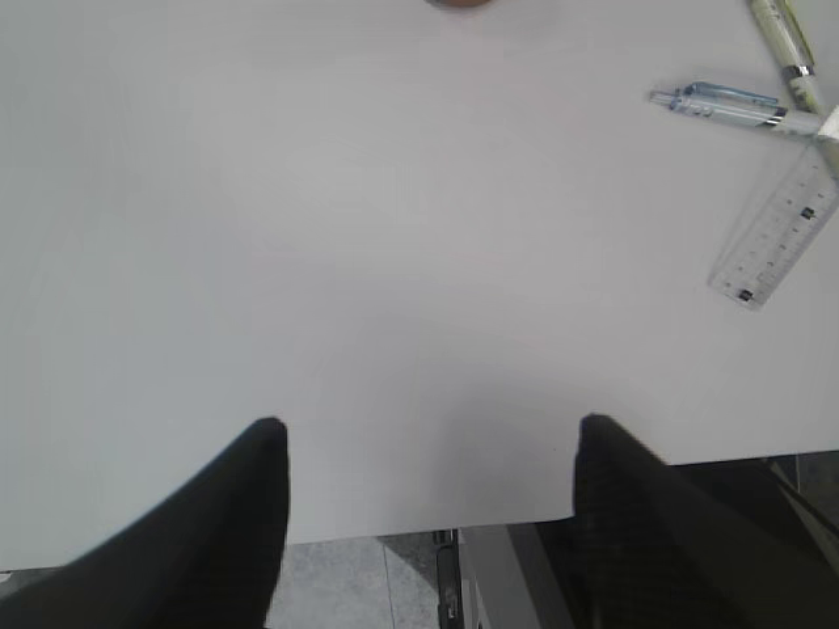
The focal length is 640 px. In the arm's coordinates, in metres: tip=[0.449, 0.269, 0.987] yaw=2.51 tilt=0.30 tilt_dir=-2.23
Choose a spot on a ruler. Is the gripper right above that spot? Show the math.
Ruler: pixel (800, 209)
Going straight down, the gripper lands at: (423, 323)
Error right in the image ≈ 0.190 m
Error up in the image ≈ 0.061 m
Image right, in the arm's axes = (cos(yaw), sin(yaw)) = (cos(2.51), sin(2.51)) = (-0.807, 0.590)
Image up, in the arm's axes = (-sin(yaw), cos(yaw)) = (-0.590, -0.807)
Move = error right · image right + error up · image up = 0.190 · (-0.807, 0.590) + 0.061 · (-0.590, -0.807) = (-0.189, 0.063) m
New position = tip + move = (0.449, 0.269) + (-0.189, 0.063) = (0.260, 0.332) m
Length of the move = √((-0.189)² + 0.063²) = 0.199 m
Lined up (within 0.02 m)? 0.199 ≥ 0.02, so no
